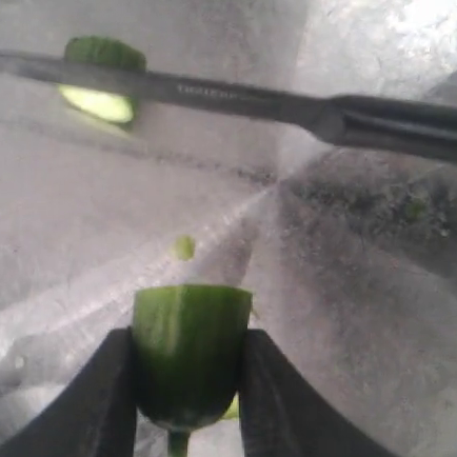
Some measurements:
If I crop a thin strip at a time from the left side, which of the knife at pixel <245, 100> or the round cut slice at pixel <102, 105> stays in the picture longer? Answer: The knife.
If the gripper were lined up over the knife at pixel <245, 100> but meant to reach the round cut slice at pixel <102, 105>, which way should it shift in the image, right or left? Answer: Left.
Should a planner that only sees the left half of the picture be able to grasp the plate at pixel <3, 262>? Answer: Yes.
